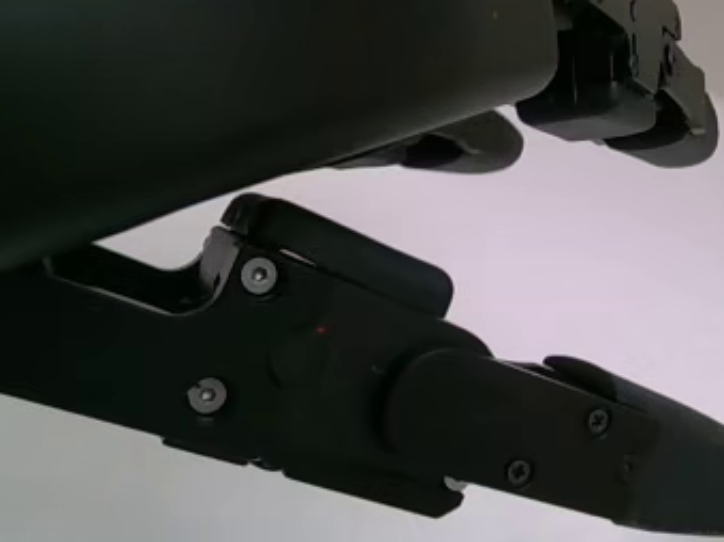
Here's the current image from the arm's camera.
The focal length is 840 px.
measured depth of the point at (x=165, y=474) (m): 0.281
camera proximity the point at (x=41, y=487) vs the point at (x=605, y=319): point at (x=41, y=487)
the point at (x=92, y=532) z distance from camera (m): 0.263
